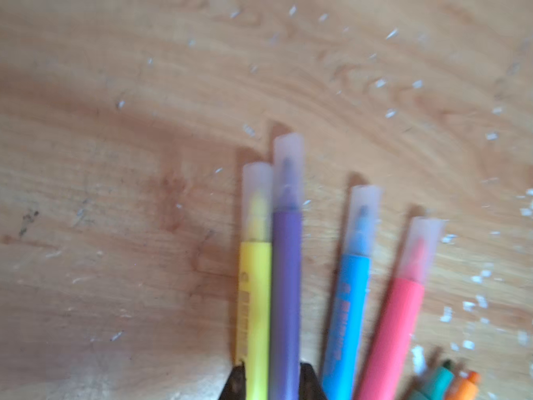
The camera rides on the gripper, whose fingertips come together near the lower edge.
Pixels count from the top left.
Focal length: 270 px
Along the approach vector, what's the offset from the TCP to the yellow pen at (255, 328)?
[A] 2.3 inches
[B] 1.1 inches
[B] 1.1 inches

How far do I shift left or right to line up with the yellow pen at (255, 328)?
0.2 inches to the left

